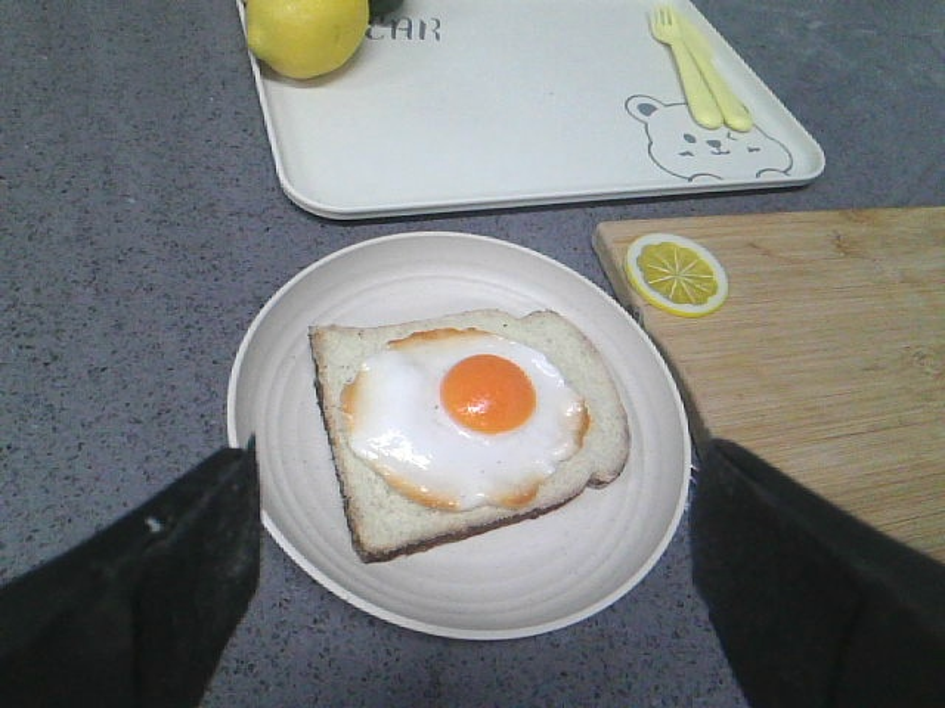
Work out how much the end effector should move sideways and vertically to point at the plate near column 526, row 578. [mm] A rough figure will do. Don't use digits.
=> Right: twenty-three millimetres, down: one hundred twenty-seven millimetres.
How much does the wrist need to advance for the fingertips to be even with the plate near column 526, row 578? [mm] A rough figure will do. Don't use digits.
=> One hundred forty-one millimetres.
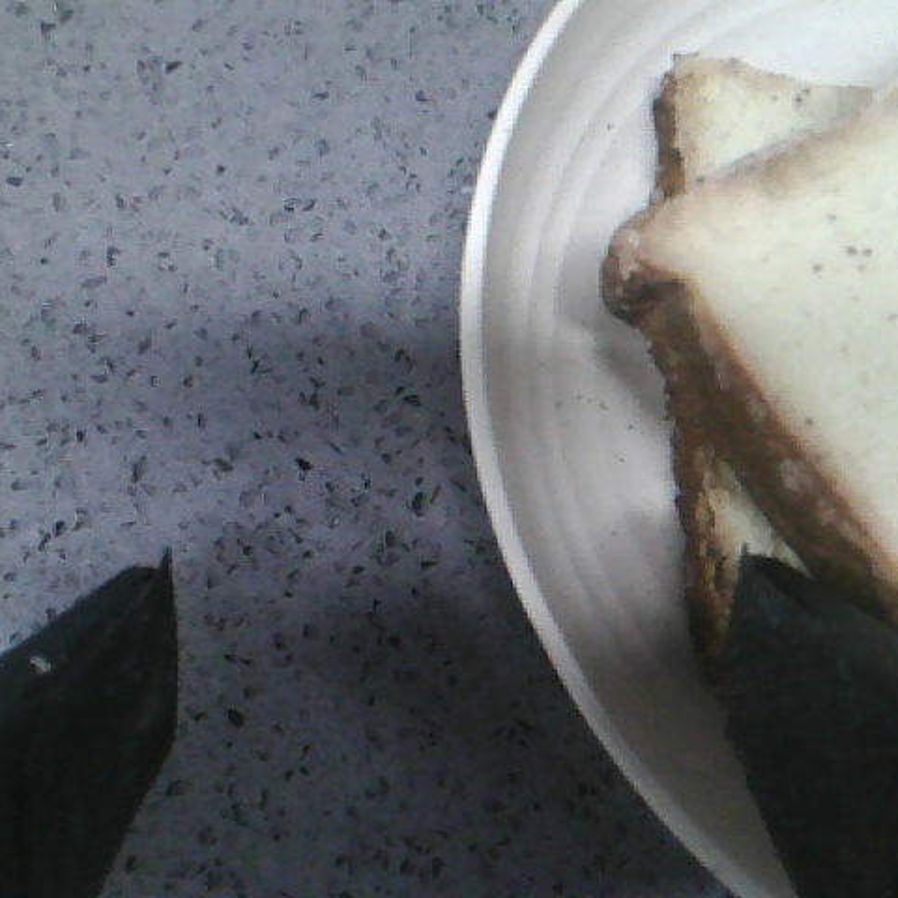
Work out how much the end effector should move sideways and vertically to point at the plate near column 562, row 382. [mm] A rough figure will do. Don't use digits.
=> Right: twenty-one millimetres, up: twenty-one millimetres.
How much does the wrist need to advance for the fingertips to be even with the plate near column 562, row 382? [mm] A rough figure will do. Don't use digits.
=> Fifty-three millimetres.
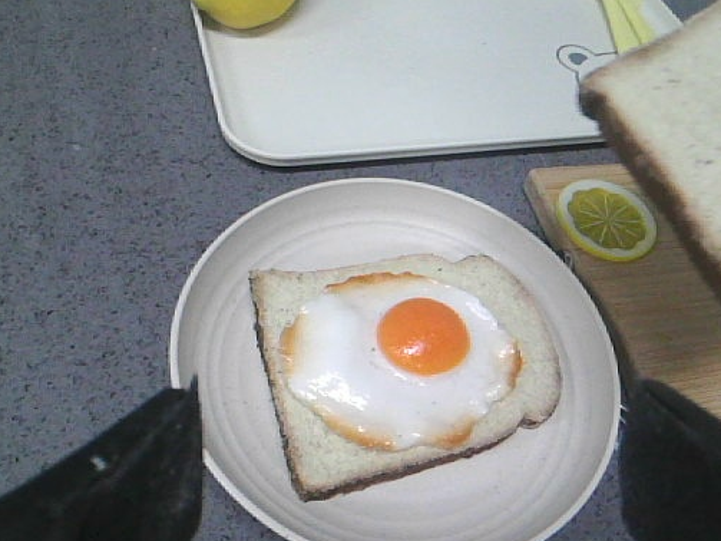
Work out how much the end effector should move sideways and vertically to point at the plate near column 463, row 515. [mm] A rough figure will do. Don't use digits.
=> Right: twenty-five millimetres, down: one hundred twenty-seven millimetres.
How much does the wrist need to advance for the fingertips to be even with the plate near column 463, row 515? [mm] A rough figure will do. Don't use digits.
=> One hundred forty-one millimetres.
